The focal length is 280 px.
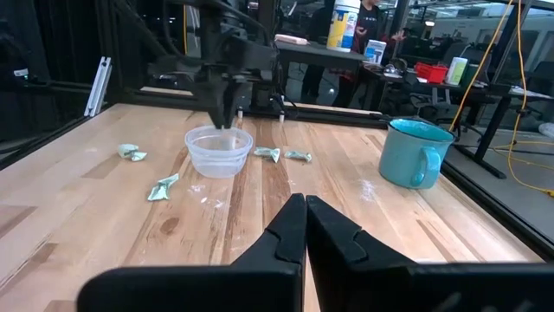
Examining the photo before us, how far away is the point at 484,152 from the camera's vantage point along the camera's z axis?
2888 mm

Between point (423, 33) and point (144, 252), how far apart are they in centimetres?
406.8

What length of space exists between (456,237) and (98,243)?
17.39 inches

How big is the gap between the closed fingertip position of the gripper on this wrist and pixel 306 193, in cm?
32.7

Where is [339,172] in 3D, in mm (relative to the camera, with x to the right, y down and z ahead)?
(109, 28, 510)

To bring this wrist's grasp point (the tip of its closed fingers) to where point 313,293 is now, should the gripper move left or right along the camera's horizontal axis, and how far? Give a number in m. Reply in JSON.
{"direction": "right", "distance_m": 0.023}

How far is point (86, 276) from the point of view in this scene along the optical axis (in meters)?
0.258

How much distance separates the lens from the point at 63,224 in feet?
1.018

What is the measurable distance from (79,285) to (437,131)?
0.544 meters

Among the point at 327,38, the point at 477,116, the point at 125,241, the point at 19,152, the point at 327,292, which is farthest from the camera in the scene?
the point at 477,116

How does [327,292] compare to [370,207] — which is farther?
[370,207]

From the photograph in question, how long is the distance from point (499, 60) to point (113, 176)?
4051mm

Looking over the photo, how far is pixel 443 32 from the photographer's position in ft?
11.305

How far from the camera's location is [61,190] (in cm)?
36.2

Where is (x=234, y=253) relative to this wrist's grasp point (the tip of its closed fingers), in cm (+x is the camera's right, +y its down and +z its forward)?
(-6.0, 8.6, 19.6)

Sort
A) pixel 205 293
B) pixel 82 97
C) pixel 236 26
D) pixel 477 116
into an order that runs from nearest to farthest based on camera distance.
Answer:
pixel 205 293 → pixel 236 26 → pixel 82 97 → pixel 477 116

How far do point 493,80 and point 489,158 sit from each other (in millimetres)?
831

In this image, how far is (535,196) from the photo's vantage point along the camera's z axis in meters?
2.383

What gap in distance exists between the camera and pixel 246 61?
381mm

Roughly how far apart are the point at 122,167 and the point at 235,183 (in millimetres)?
176

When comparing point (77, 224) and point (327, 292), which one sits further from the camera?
point (77, 224)

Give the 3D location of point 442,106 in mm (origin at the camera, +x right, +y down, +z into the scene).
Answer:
(1886, -590, 3232)

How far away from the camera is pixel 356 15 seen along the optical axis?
1.245 m

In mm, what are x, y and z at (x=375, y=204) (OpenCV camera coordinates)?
(147, 72, 432)

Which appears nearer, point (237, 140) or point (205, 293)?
point (205, 293)

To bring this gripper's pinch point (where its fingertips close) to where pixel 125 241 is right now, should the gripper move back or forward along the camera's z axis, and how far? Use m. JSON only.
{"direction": "forward", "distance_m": 0.191}

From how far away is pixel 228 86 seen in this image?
0.419m
